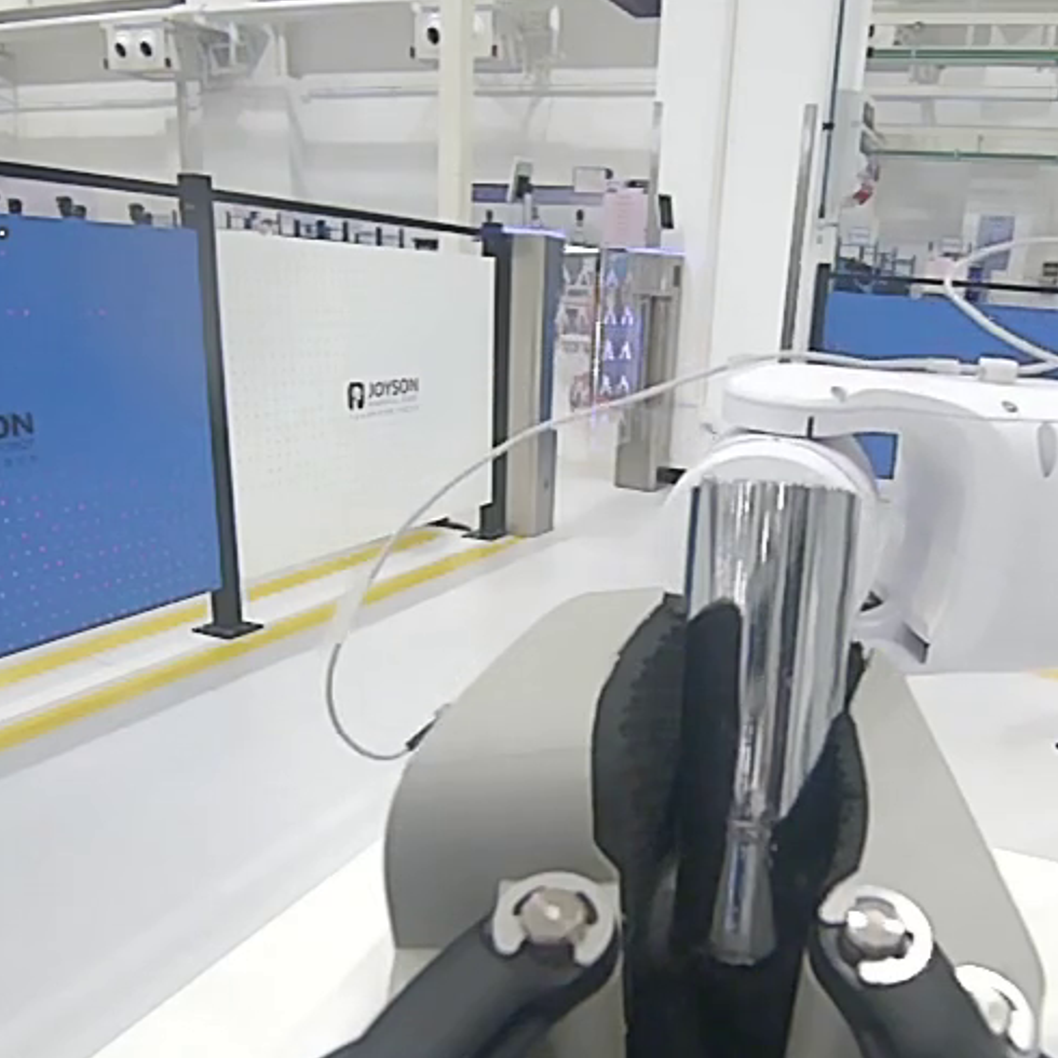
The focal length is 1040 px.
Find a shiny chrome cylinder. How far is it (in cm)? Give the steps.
Position in the image: (774, 510)
Endpoints: (688, 698), (844, 704)
Size in pixels = √((844 − 688)² + (704 − 698)²) = 156 px
Actual size ≈ 1.6 cm
Distance = focal length × actual size / size in pixels = 1040 × 1.6 / 156 = 10.7 cm
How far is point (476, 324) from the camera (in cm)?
386.1
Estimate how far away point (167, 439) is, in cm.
262.3
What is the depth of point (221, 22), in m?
5.628
